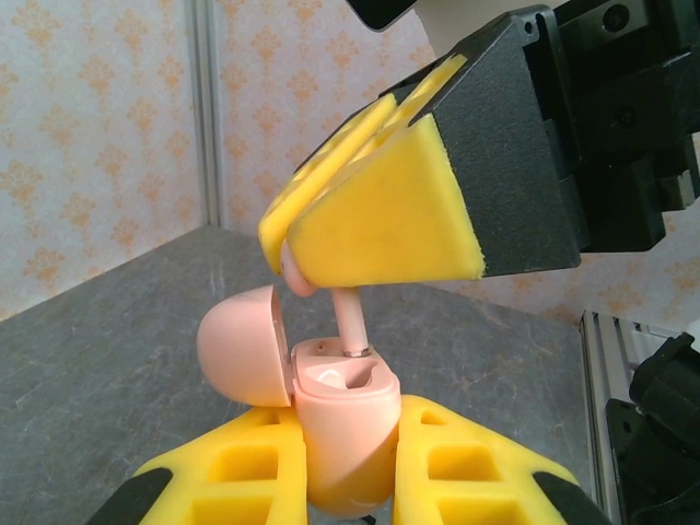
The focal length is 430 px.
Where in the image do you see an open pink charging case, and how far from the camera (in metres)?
(341,399), 0.073 metres

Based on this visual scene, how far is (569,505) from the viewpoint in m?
0.05

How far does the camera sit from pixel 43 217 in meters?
0.60

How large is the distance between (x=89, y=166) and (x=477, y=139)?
70.4 cm

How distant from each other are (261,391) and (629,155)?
0.10 meters

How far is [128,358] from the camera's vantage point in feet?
1.67

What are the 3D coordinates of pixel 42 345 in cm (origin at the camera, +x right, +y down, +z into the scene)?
(-36.8, 9.9, 51.8)

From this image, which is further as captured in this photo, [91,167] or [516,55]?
[91,167]

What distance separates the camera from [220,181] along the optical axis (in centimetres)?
87.1

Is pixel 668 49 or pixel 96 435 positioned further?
pixel 96 435

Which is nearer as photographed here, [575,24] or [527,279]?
[575,24]

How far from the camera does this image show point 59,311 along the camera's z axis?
0.58m

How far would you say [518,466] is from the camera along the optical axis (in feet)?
0.20

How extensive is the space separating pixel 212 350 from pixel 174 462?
0.02 meters

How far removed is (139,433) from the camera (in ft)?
1.37

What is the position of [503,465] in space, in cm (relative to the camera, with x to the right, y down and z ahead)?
(2.3, 3.0, 6.3)

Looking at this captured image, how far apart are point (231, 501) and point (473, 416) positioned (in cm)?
46.4

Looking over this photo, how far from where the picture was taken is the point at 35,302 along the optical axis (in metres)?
0.61
